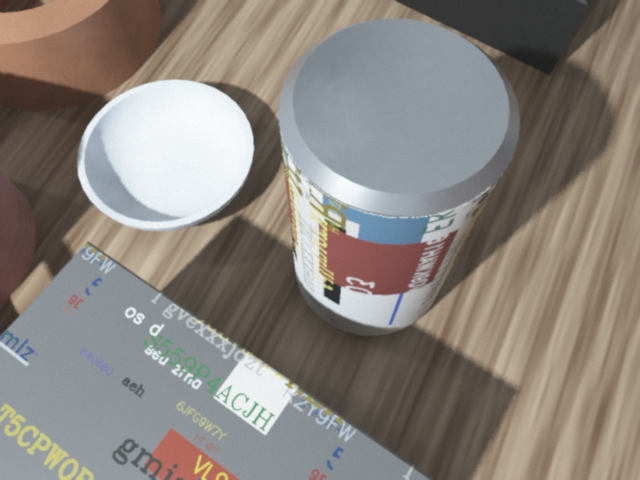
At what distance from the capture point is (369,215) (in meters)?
0.148

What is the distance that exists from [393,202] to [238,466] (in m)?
0.087

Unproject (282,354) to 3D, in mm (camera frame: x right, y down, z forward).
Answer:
(-16, 49, 250)

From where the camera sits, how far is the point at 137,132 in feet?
0.951

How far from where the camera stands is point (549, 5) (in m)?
0.279

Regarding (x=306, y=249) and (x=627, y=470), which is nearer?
(x=306, y=249)

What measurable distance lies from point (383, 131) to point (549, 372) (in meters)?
0.151

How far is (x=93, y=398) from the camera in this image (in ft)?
0.567

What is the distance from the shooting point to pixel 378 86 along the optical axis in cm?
15.7

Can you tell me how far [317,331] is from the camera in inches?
10.01

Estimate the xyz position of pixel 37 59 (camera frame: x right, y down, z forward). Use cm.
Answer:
(-13.2, -8.5, 27.2)

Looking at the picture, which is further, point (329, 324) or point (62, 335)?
point (329, 324)

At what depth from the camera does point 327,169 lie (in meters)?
0.147

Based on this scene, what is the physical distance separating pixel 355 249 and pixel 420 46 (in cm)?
6.0

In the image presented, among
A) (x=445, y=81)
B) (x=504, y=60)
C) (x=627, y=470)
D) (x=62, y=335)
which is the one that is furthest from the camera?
(x=504, y=60)

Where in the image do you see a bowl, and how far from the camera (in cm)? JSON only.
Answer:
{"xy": [166, 155], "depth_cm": 28.7}

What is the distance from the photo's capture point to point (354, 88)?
157 mm

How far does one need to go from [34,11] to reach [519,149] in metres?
0.242
